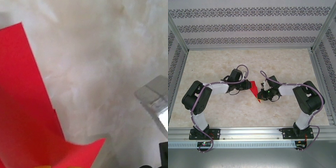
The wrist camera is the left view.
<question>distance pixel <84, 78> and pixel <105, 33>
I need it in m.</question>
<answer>about 0.046 m</answer>
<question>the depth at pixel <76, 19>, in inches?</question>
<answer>about 6.7 in</answer>
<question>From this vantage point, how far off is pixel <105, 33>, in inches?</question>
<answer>about 7.7 in</answer>
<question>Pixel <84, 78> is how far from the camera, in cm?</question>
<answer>about 17.6 cm</answer>
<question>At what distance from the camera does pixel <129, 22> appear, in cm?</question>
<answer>about 22.4 cm</answer>
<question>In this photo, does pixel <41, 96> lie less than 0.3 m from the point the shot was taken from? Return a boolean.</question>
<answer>true</answer>
